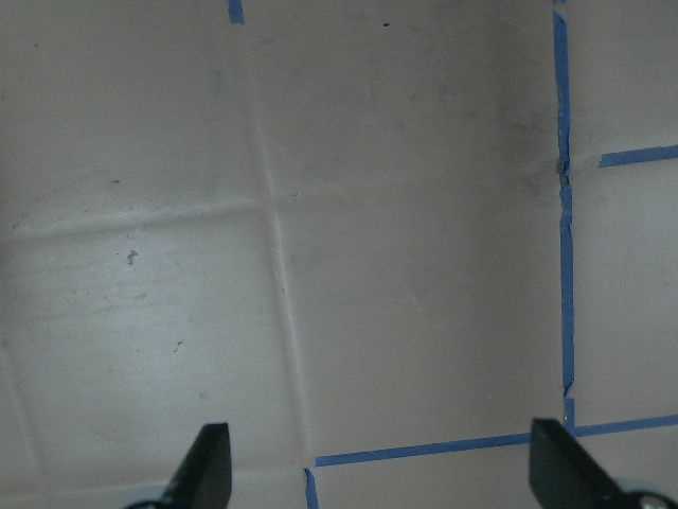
**Question:** depth of point (396, 76)
**Answer:** 37.4 centimetres

**Question:** Estimate the camera's range to point (265, 282).
**Answer:** 41.0 centimetres

**Question:** Compute the depth of point (56, 42) in camera coordinates.
**Answer:** 36.6 centimetres

**Question:** What's the distance from my viewpoint to point (5, 173)?
**Answer:** 38.7 centimetres

